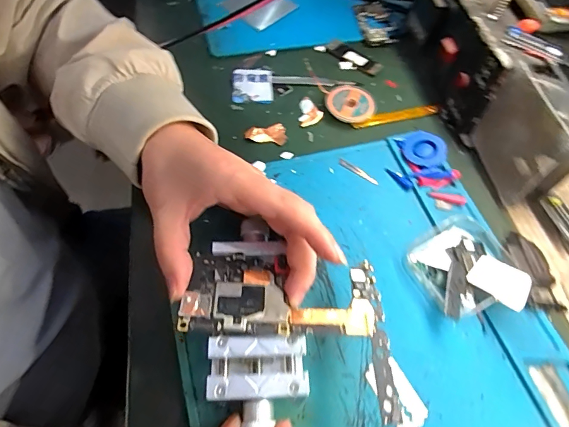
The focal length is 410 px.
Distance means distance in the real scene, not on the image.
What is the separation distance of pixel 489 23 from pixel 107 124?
0.31 m

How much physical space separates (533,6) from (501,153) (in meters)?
0.12

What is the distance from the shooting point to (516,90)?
0.31 meters

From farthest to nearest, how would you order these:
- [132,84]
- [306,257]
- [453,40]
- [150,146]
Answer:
[453,40] > [132,84] > [150,146] > [306,257]

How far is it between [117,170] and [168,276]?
1150 millimetres

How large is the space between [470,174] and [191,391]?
0.28 m

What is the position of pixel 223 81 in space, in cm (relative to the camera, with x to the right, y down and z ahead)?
(-6.0, -13.1, 40.7)

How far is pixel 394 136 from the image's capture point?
370 millimetres

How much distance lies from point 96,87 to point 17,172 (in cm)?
12.1

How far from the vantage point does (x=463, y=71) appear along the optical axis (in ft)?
1.16

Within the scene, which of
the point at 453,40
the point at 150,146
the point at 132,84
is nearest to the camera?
the point at 150,146

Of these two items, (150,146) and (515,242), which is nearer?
(150,146)

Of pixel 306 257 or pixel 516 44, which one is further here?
pixel 516 44

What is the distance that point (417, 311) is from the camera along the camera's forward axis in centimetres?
28.8

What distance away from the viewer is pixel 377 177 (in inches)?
13.77

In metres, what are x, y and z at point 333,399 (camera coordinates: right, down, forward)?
(0.031, 0.116, 0.254)

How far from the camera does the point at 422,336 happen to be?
0.915 ft

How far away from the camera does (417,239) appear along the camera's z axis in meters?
0.31

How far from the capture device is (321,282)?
11.66 inches

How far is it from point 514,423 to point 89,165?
4.252 feet

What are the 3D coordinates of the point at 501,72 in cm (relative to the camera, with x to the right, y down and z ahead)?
(16.6, -10.7, 31.2)

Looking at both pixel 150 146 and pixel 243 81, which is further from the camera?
pixel 243 81

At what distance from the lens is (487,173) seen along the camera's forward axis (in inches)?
13.90
